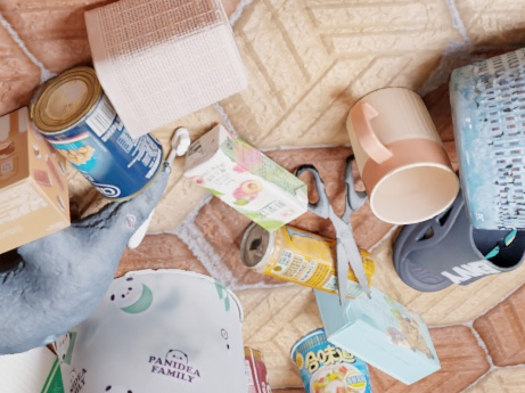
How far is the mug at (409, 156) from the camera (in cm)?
97.8
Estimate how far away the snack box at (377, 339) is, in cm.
123.7
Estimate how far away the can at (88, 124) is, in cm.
94.4
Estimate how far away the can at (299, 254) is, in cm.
113.4
